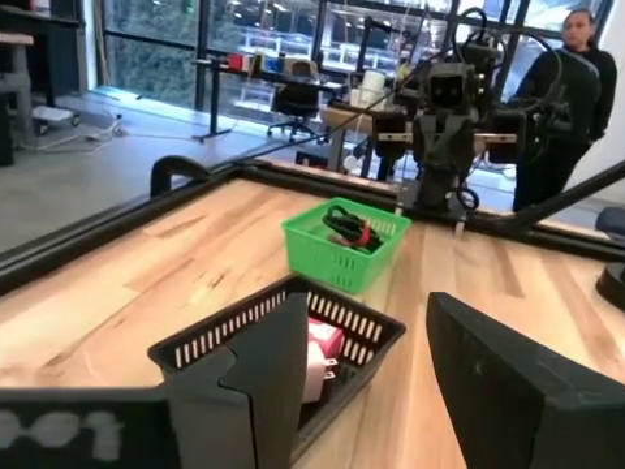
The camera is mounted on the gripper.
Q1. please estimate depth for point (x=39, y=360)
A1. 32.0 cm.

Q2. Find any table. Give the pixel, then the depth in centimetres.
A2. (x=500, y=287), 54.6 cm

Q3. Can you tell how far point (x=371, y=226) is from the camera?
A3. 58.3 cm.

